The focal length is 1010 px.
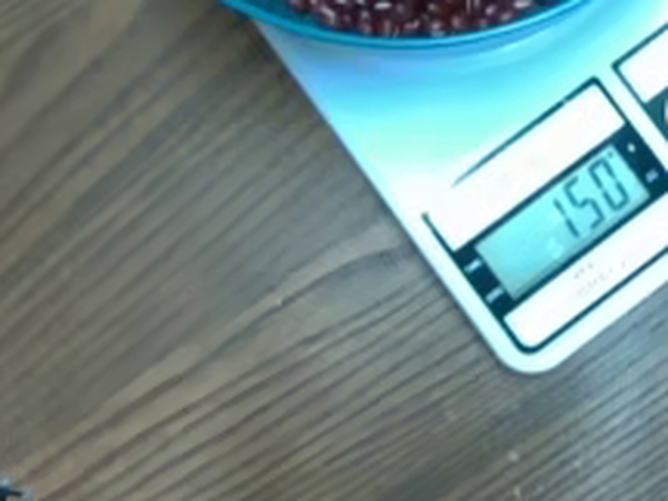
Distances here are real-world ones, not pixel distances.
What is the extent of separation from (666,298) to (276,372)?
124mm

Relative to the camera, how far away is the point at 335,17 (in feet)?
0.908

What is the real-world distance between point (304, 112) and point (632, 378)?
0.135 m

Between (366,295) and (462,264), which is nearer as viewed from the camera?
(462,264)

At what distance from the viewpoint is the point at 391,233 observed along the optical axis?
0.323 m

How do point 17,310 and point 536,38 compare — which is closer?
point 536,38

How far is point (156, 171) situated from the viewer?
1.113ft

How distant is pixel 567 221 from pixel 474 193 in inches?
1.15

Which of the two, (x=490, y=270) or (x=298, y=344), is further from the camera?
(x=298, y=344)

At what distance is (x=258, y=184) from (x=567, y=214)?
101 millimetres

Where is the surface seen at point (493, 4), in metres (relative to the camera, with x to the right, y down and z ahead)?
(0.044, -0.069, 0.274)

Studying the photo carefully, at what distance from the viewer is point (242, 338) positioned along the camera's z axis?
0.329 meters

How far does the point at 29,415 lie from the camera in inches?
13.32

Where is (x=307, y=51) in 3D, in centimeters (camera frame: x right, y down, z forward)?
(-0.8, -6.2, 31.1)

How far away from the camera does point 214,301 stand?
332mm

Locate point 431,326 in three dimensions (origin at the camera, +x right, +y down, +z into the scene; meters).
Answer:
(0.031, 0.023, 0.319)

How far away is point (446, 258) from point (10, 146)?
0.152 m

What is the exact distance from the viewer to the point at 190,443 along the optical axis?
32.9cm

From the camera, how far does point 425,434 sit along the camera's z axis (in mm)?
316

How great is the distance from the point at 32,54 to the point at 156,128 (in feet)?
0.168

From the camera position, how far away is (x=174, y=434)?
33.0 centimetres
